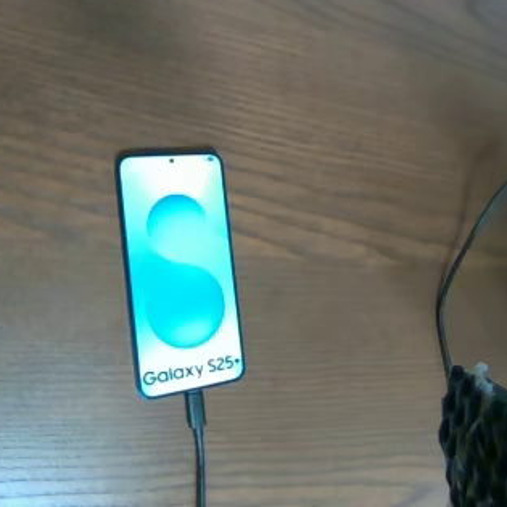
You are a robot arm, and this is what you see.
Would it be wrong to say the phone is in the left half of the picture? No.
Suppose the phone gets nudged to the right in the picture; would it end up more centred? Yes.
